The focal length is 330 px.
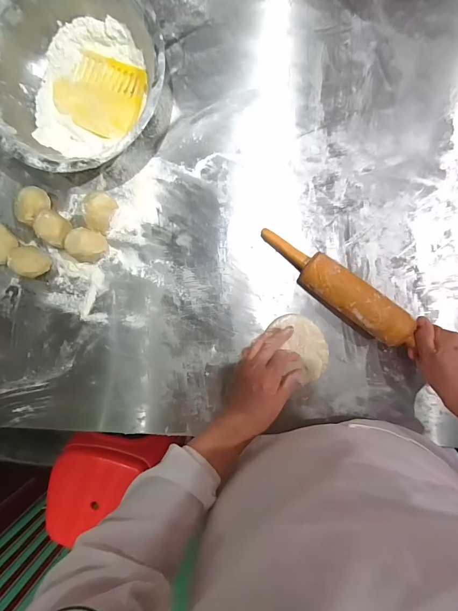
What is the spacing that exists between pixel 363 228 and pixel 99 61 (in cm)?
49.9

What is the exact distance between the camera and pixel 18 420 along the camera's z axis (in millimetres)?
586

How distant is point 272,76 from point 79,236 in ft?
1.296

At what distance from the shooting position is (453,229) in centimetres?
51.3

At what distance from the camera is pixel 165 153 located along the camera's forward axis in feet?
1.773

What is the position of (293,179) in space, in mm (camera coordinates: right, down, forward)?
(104, -202, 533)

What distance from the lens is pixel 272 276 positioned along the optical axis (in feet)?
1.773

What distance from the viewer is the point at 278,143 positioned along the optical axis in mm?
533

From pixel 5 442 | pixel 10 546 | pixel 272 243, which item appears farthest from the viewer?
pixel 5 442

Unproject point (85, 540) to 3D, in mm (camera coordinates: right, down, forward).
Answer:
(-138, 225, 319)

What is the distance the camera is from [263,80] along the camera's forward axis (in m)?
0.526

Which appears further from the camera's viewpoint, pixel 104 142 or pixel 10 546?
pixel 10 546

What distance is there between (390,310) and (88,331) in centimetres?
47.6

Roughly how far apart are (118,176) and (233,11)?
31.1 cm

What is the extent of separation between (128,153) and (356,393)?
1.770ft

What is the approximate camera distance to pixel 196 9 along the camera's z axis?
20.75 inches

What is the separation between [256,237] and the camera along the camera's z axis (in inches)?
21.21

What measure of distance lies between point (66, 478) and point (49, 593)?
0.711m

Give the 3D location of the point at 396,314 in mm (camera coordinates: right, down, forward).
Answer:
(231, 13, 456)

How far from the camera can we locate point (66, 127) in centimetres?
54.7

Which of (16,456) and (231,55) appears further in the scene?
(16,456)

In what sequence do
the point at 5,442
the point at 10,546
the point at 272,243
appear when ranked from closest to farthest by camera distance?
the point at 272,243 → the point at 10,546 → the point at 5,442

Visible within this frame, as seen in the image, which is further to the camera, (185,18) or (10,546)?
(10,546)
